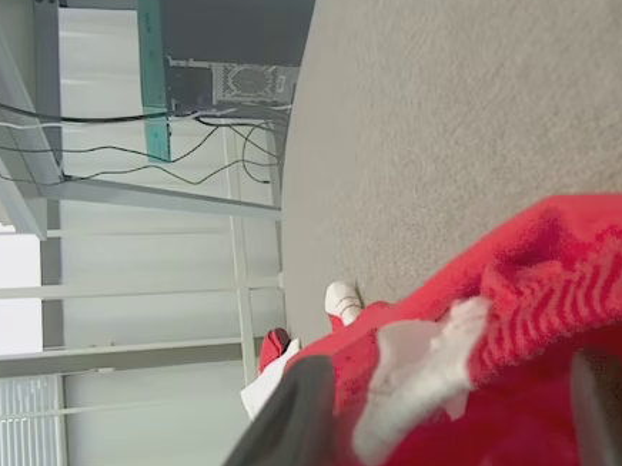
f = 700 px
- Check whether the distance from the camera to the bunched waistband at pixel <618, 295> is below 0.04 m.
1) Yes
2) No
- 2) No
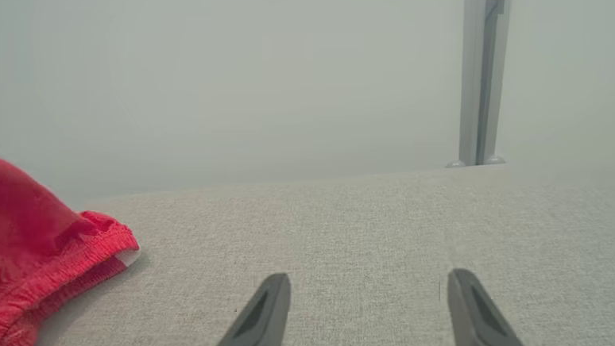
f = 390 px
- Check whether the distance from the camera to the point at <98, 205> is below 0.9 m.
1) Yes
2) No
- 1) Yes
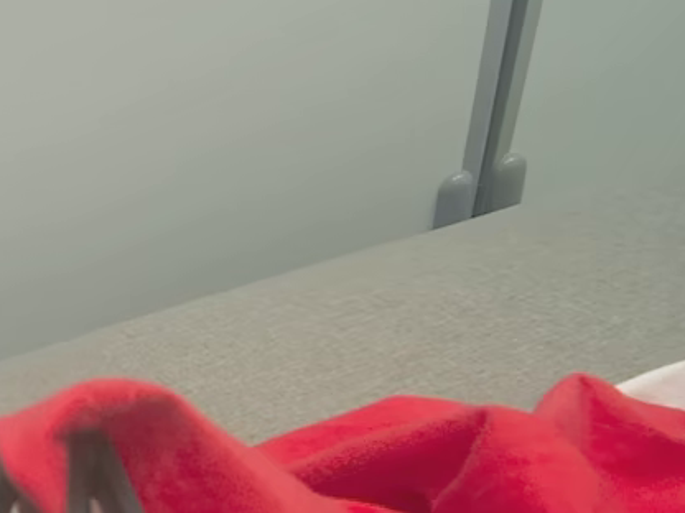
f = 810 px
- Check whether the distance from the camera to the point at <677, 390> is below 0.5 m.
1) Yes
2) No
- 1) Yes
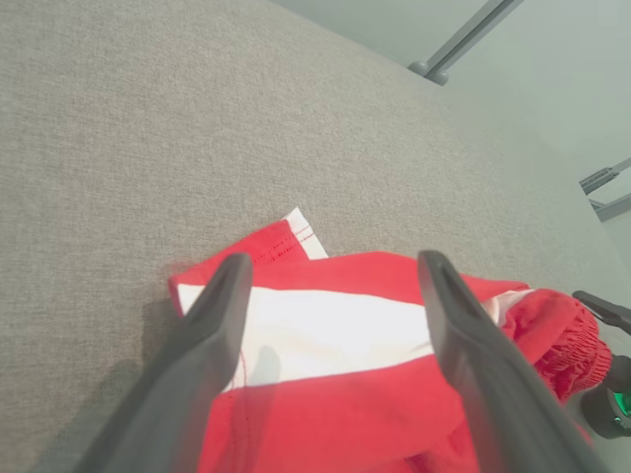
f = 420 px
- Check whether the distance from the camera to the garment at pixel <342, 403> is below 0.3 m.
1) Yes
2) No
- 1) Yes
